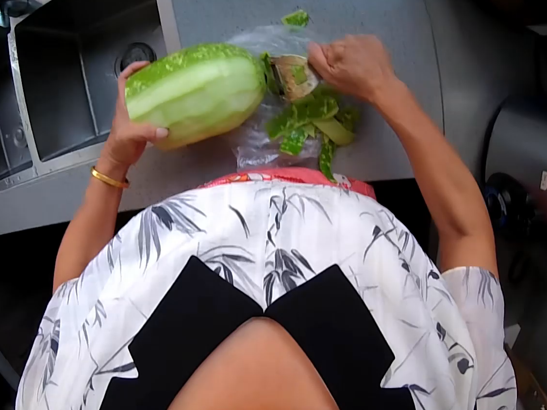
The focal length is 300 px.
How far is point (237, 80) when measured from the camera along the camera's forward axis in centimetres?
30.9

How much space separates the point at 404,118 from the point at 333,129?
0.12 meters

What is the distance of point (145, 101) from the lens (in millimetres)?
306

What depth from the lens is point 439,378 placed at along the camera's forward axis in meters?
0.14

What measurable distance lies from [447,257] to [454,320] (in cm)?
15.1

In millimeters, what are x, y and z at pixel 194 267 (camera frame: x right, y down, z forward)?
(-53, 42, 195)

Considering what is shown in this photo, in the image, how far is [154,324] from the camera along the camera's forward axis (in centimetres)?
16.6

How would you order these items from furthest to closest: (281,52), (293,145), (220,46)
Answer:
1. (293,145)
2. (281,52)
3. (220,46)

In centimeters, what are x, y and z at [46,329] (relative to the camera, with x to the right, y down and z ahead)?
(-19.8, 10.6, 19.1)

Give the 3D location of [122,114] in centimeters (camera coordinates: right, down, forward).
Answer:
(-17.8, -11.5, 31.8)

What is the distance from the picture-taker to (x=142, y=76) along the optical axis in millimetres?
305

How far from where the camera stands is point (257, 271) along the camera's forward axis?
0.20 meters

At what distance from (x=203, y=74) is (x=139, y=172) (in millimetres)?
240

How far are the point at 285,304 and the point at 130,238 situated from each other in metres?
0.13

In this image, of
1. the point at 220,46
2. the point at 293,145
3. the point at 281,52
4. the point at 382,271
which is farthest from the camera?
the point at 293,145

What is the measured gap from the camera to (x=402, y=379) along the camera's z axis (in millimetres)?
151

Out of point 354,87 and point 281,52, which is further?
point 281,52

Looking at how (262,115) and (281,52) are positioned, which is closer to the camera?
(281,52)

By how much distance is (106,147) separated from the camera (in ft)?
1.09

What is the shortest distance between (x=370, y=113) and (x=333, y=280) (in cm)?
29.2

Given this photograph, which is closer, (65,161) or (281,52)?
(281,52)

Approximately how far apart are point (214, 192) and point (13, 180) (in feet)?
1.84

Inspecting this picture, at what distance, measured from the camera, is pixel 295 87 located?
344mm
